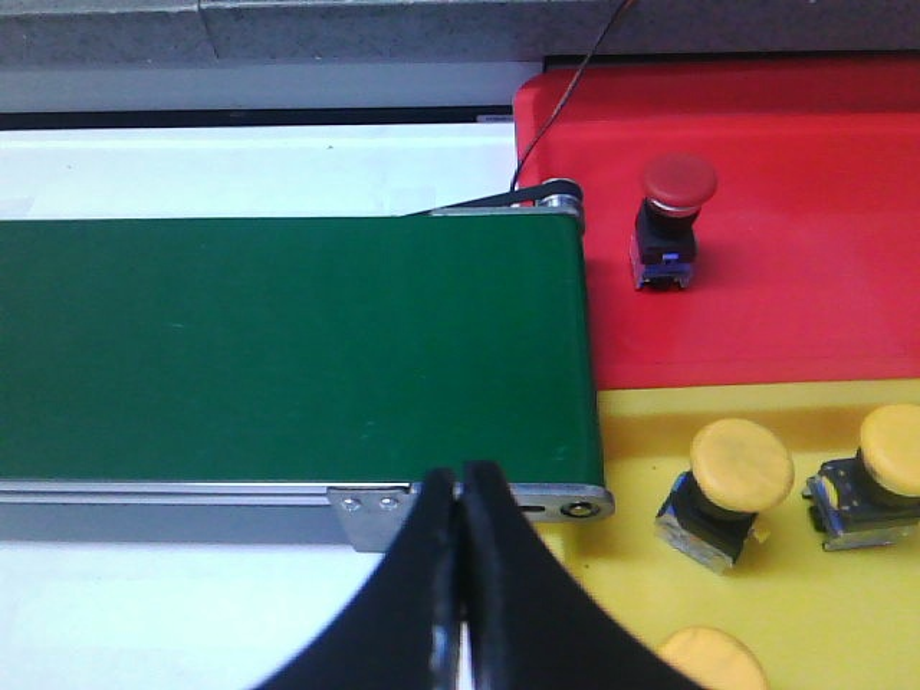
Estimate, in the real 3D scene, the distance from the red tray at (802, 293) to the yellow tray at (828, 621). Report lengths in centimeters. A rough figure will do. I'd say 18 centimeters.
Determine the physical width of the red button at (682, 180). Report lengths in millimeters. Around 36 millimeters across.
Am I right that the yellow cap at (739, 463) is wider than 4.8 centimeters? nope
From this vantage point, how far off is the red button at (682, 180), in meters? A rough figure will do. The depth is 0.36 meters.
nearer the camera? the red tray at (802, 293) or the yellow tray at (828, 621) Going with the yellow tray.
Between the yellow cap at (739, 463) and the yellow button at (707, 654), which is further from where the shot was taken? The yellow cap.
